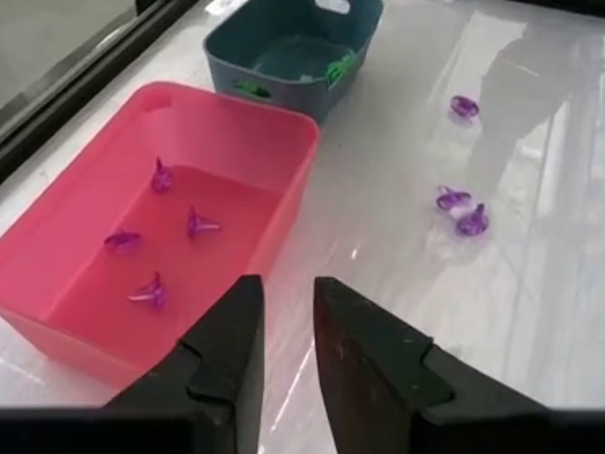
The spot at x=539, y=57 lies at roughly 49.8 centimetres from the camera.
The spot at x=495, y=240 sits 35.8 centimetres from the camera.
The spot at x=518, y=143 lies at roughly 42.1 centimetres from the camera.
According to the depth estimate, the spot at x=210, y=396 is 6.0 centimetres from the camera.
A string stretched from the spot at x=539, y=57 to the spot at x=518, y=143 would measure 12.9 centimetres.
